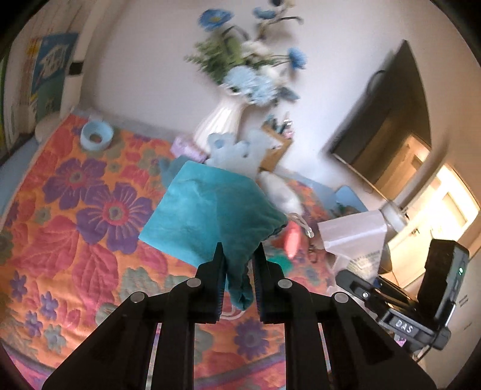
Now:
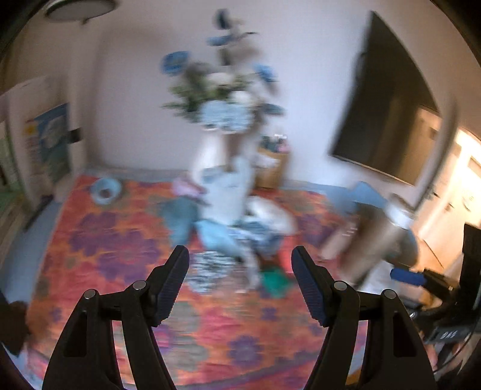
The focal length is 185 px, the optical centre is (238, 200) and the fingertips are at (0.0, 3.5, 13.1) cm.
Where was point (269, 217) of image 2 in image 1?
[279, 194]
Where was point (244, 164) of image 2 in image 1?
[261, 137]
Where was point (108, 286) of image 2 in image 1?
[89, 250]
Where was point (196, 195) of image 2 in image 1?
[199, 159]
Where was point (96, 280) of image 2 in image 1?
[74, 241]
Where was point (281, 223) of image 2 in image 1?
[290, 204]
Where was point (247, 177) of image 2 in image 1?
[262, 150]
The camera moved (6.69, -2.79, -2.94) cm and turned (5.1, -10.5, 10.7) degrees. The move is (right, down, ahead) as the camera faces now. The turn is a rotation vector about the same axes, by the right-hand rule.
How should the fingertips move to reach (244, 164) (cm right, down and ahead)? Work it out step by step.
Match in image 1: (261, 137)
Lens distortion: small
With the camera's turn undone = (261, 137) rotated by (-5.1, 10.5, -10.7) degrees = (284, 147)
Shift in x = 284 − 244 = 40 px
Pixels from centre = 284 − 238 = 46 px
Depth = (focal length × move right − pixels from centre × move ahead) ÷ shift = (185 × 6.69 − 46 × (-2.94)) ÷ 40 = (1237.65 − (-135.24)) ÷ 40 = 1372.89 ÷ 40 = 34.3 cm
Right of the camera = (x − centre x) × depth ÷ focal length = (244 − 238) × 34.3 ÷ 185 = 1.1 cm
Down from the camera = (y − centre y) × depth ÷ focal length = (164 − 200) × 34.3 ÷ 185 = -6.7 cm
Offset = (right, down, depth) − fingertips = (1.1, -6.7, 34.3) − (0.0, 3.5, 13.1) = (1.1, -10.2, 21.2) cm
Between the fingers? no
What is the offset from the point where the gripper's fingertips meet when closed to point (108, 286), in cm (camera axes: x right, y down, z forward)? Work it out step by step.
Match in image 1: (89, 250)
Lens distortion: too large to triangulate
Depth by eye ≈ 20.3 cm
Right of the camera ≈ -19.4 cm
Down from the camera ≈ 12.8 cm
Offset = (right, down, depth) − fingertips = (-19.4, 12.8, 20.3) − (0.0, 3.5, 13.1) = (-19.4, 9.3, 7.2) cm
Between the fingers? no
